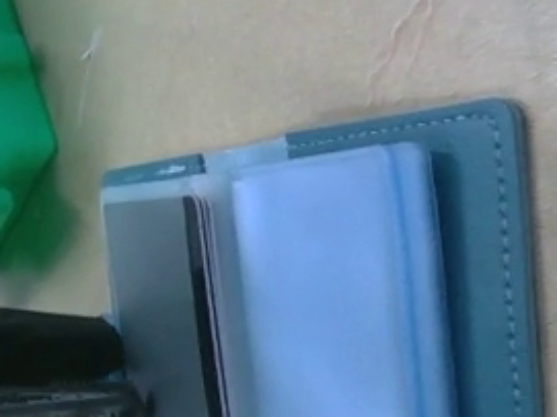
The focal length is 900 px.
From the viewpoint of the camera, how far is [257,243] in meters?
0.20

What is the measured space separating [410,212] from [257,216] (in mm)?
46

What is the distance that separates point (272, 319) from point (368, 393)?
0.03 metres

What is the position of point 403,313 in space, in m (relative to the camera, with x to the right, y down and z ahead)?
(0.024, 0.020, 0.164)

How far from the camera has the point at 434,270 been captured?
160mm

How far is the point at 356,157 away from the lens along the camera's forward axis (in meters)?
0.17

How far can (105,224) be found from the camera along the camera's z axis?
266 mm

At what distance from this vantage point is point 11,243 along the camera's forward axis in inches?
14.06

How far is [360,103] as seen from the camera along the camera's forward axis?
0.18 metres

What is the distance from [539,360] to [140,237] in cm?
12.8

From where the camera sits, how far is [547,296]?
0.481 feet

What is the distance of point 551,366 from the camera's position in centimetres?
14.6

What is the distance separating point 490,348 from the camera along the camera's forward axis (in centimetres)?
15.4

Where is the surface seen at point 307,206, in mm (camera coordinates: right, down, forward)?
(6, 0, 184)

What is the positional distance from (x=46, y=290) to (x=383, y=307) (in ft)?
0.64

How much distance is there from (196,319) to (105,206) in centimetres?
5.7

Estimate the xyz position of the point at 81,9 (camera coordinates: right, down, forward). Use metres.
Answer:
(-0.059, -0.060, 0.287)
